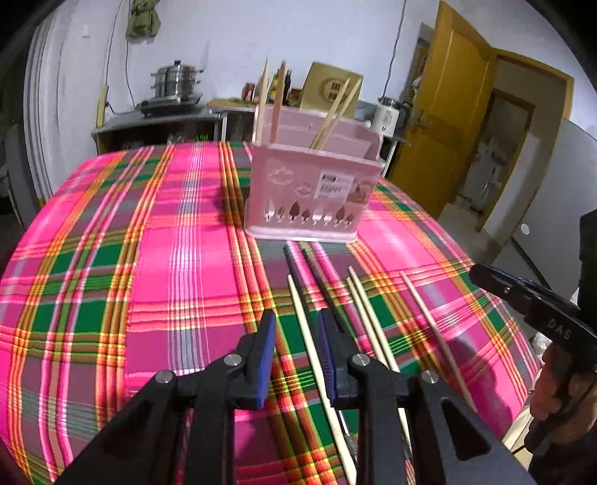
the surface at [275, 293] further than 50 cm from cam No
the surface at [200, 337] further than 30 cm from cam No
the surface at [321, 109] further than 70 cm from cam Yes
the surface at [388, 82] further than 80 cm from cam Yes
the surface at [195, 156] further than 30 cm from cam Yes
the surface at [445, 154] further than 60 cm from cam Yes
